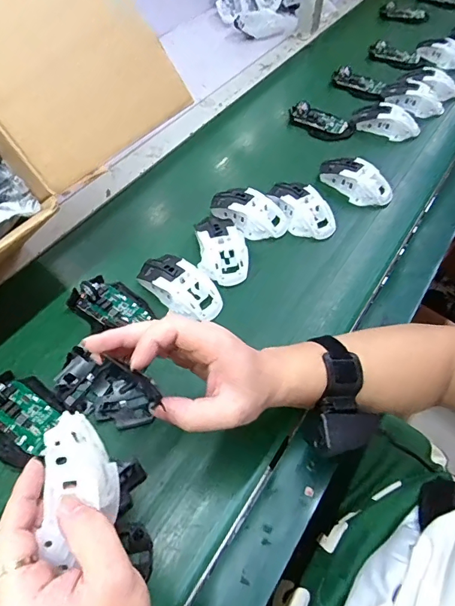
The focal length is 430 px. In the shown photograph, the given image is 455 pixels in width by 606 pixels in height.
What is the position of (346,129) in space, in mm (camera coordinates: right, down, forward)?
(203, -296, 737)

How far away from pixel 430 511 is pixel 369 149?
0.548 meters

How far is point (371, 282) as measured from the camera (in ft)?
1.847

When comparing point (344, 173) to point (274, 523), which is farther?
point (344, 173)

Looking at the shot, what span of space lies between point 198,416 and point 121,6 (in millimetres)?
387

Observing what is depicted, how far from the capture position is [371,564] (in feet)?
1.412

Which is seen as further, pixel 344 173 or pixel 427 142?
pixel 427 142

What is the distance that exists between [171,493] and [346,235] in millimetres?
398

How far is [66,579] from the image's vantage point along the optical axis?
24.5 centimetres

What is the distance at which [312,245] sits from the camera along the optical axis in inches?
23.00

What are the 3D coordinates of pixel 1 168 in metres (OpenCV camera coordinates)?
(-0.232, -0.139, 0.444)

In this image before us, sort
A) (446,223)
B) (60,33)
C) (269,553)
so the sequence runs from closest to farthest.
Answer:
(269,553)
(60,33)
(446,223)

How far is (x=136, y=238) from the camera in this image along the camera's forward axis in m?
1.007

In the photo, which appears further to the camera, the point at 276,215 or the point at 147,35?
the point at 276,215

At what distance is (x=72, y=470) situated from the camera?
0.285 metres

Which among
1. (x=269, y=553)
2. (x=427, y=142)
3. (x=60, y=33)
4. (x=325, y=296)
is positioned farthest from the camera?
(x=427, y=142)

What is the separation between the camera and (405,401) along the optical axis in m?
0.408

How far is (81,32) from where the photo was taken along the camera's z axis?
1.375ft

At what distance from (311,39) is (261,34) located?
0.110m

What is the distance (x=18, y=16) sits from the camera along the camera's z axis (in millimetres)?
402

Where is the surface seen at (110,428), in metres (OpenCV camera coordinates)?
(-0.117, 0.126, 0.431)

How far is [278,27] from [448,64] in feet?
1.208

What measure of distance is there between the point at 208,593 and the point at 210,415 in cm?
16.1
